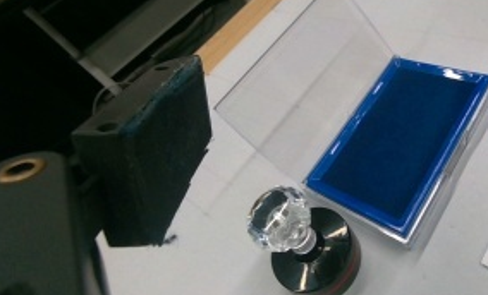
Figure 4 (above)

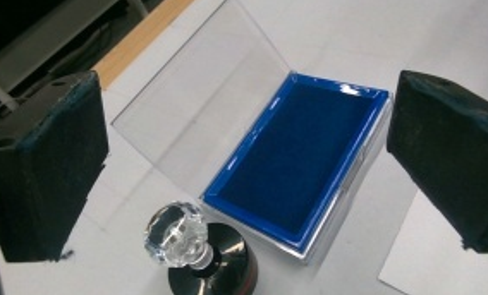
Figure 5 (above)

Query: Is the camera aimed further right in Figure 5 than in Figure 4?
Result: Yes.
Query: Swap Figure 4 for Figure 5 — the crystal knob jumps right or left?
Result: Left.
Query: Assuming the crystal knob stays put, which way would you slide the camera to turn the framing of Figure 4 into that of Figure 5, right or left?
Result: Right.
